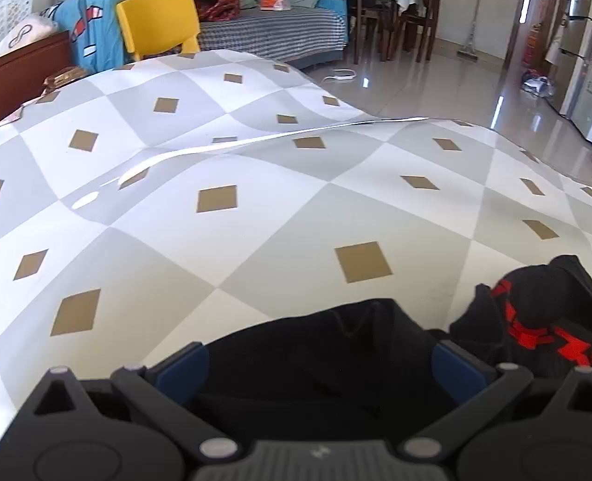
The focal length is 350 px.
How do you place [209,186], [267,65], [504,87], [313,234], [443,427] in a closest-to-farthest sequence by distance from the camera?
1. [443,427]
2. [313,234]
3. [209,186]
4. [267,65]
5. [504,87]

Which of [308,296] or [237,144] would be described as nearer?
[308,296]

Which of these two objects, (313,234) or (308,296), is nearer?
(308,296)

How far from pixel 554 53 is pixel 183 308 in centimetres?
371.1

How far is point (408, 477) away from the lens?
0.047m

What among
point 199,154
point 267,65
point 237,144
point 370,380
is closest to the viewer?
point 370,380

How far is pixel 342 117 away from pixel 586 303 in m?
0.678

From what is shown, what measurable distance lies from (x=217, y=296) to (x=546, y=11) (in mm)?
5170

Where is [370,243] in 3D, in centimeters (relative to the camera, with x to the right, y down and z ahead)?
(7.0, 0.2, 32.2)

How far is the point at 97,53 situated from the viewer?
65.8cm

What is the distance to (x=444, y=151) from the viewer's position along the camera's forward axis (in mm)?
537

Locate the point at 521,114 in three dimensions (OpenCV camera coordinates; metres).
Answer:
(1.595, -0.949, 1.991)

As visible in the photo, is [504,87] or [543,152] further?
[504,87]

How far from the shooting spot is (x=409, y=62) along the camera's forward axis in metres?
2.562

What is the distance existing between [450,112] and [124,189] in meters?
1.752

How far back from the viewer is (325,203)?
1.204 ft

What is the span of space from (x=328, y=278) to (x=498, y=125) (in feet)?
6.304

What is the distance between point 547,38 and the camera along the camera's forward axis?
2734mm

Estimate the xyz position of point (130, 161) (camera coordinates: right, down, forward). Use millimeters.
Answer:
(-270, -132, 507)

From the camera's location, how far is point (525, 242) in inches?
13.10

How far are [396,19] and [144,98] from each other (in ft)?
7.910

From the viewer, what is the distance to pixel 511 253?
0.317 m

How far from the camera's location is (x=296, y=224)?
340mm
